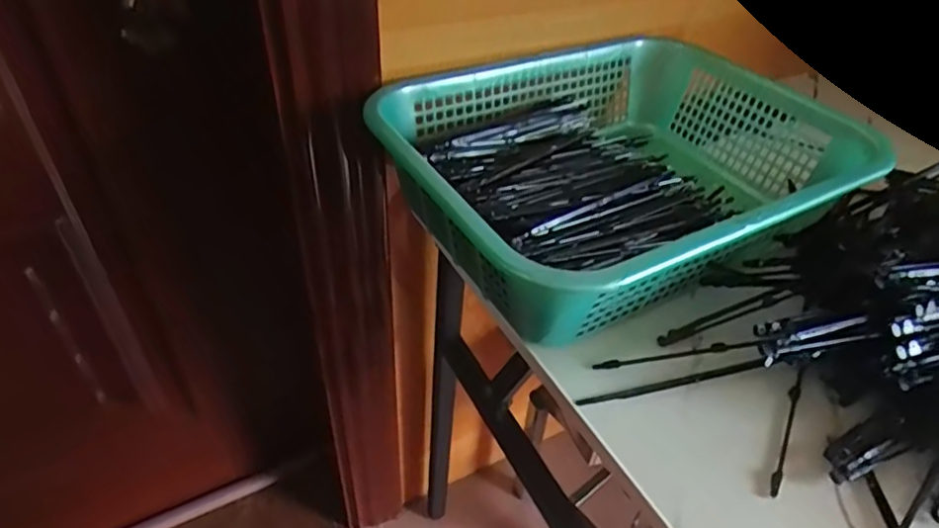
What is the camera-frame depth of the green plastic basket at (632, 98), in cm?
53.8
